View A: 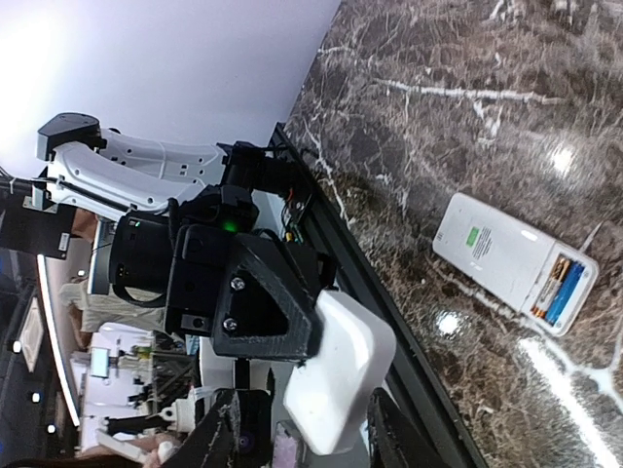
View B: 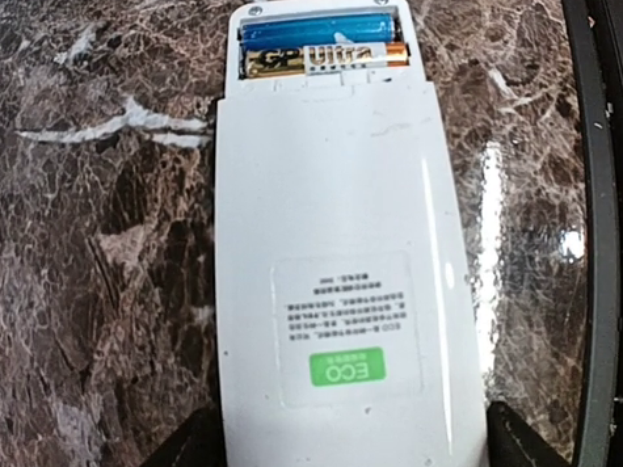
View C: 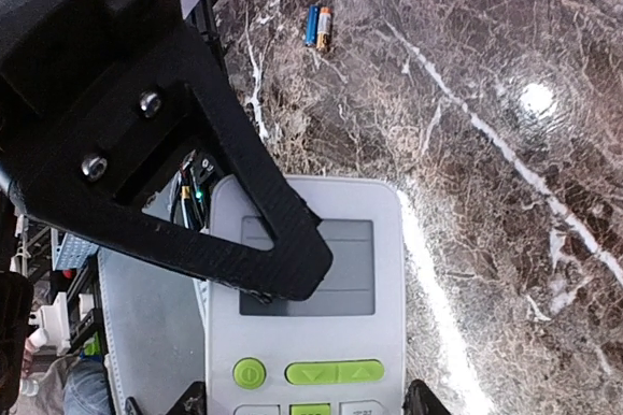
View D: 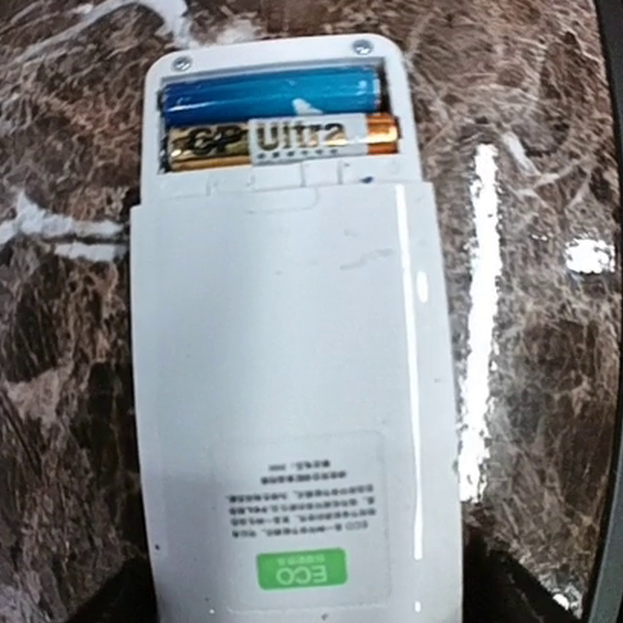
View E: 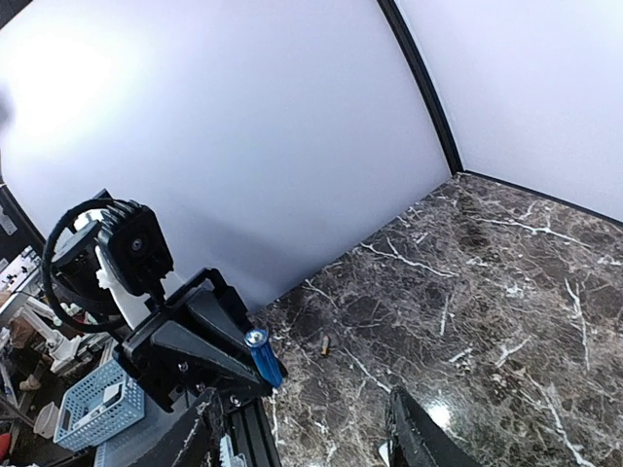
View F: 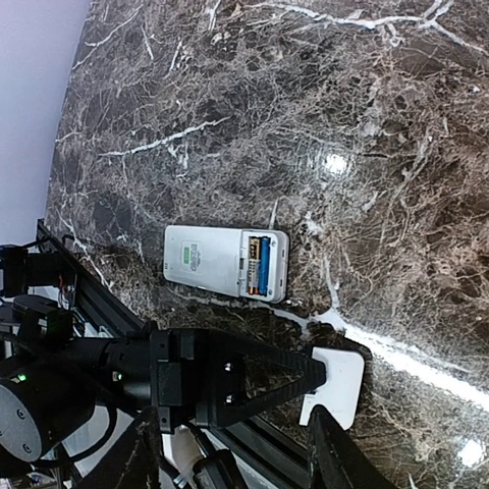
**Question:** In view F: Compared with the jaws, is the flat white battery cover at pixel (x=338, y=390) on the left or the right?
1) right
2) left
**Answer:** 1)

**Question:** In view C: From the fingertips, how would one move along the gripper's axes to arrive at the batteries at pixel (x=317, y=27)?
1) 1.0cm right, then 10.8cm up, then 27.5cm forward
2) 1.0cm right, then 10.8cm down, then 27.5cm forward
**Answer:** 1)

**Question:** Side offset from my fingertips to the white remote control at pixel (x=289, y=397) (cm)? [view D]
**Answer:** 0.5cm left.

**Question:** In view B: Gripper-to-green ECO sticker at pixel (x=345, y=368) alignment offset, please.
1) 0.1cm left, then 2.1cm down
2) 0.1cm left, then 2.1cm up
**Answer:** 2)

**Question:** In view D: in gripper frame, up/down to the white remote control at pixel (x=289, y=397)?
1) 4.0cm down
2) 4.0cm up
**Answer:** 2)

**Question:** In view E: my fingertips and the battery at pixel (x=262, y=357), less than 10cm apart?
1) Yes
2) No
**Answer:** 1)

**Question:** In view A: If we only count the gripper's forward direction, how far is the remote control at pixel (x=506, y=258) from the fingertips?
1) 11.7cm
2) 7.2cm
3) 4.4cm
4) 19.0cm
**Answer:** 1)

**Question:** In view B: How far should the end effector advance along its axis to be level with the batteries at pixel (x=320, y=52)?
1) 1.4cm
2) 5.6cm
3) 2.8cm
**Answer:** 2)

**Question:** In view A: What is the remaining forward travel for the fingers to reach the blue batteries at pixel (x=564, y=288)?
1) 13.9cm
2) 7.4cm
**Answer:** 2)

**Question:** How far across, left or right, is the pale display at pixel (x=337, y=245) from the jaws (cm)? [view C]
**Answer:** 0.8cm right.

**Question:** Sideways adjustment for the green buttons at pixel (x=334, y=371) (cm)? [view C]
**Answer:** 0.7cm right.

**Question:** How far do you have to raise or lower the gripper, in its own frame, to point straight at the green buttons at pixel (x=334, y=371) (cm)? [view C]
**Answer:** 1.2cm up.

